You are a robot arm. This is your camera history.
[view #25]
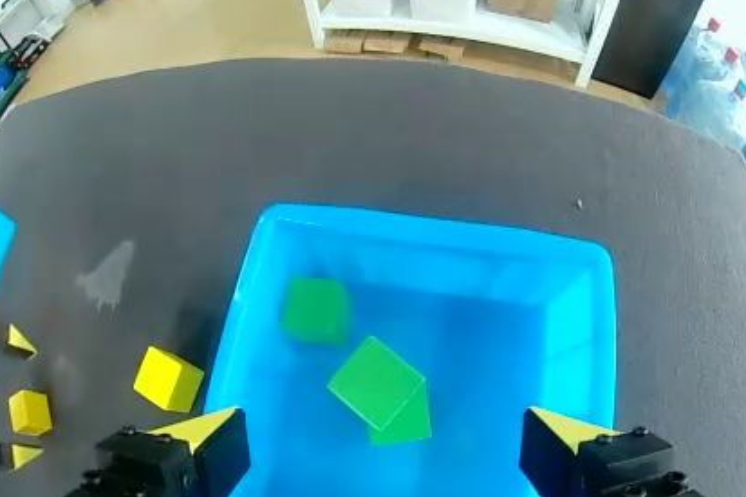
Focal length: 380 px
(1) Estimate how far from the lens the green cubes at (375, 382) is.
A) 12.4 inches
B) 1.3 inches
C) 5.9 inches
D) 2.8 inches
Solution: C) 5.9 inches
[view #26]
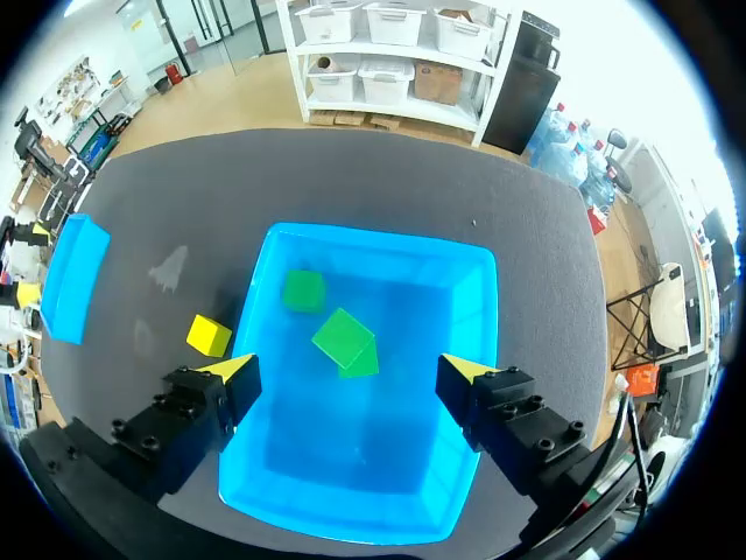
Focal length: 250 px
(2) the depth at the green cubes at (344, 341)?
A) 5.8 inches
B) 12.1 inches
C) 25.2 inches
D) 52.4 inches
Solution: A) 5.8 inches
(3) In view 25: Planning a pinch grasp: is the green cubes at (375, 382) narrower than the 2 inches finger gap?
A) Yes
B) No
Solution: A) Yes
